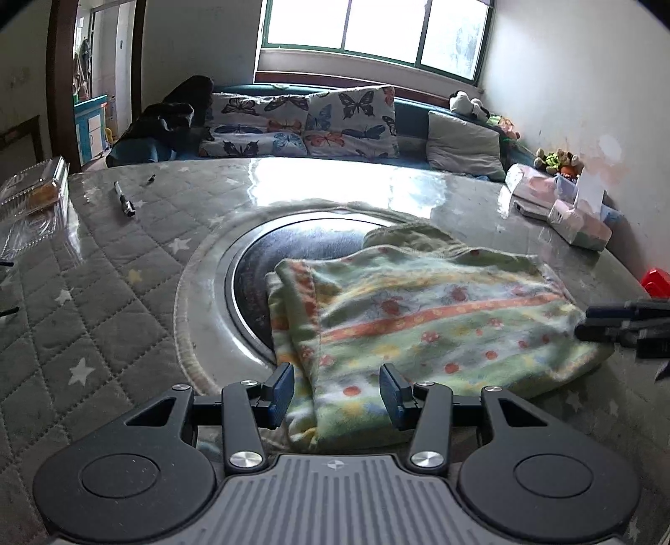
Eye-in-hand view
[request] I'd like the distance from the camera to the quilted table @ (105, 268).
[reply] It's 24.0 cm away.
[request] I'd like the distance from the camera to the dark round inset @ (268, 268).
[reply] It's 27.8 cm away.
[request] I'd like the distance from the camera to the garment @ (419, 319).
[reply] It's 22.5 cm away.
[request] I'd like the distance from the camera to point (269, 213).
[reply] It's 35.3 cm away.
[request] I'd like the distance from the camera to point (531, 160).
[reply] It's 178.9 cm away.
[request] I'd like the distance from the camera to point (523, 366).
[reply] It's 19.8 cm away.
